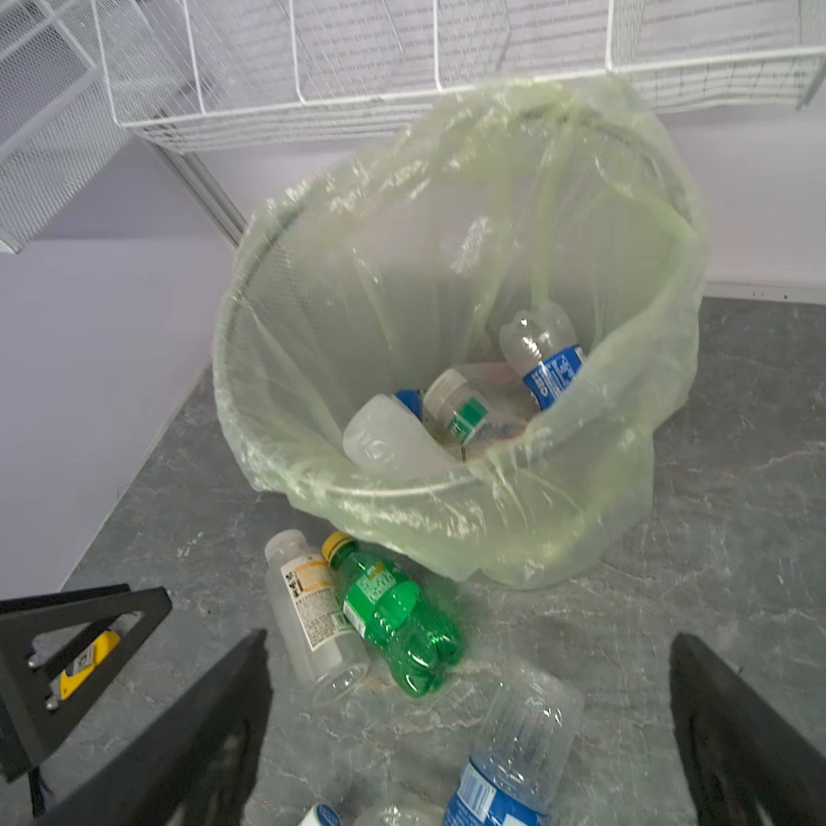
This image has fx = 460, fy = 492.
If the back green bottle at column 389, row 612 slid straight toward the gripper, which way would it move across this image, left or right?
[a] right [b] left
a
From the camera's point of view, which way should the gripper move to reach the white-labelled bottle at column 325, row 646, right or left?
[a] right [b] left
b
